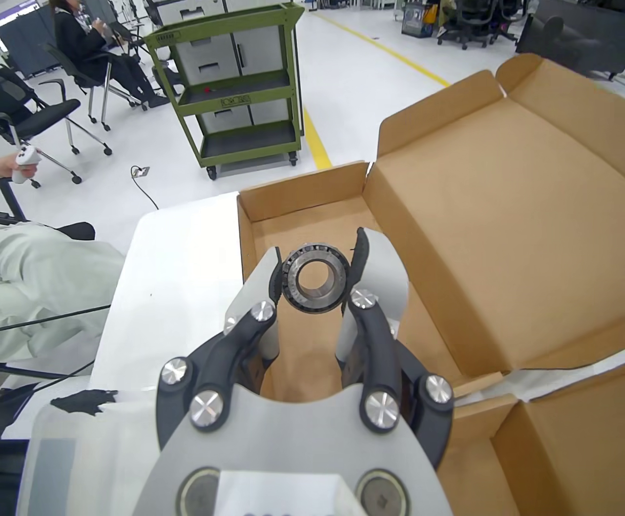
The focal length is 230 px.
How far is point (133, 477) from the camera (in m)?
0.214
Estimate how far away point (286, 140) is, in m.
1.366
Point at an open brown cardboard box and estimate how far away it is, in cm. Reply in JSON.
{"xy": [303, 190], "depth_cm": 37.3}
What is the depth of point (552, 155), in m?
0.240
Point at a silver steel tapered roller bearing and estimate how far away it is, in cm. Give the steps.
Location: (315, 295)
Edges: (316, 243), (316, 313)
Span in pixels = 313 - 243 = 70 px
Actual span ~ 3.7 cm
Depth = focal length * actual span / span in pixels = 230 * 3.7 / 70 = 12.2 cm
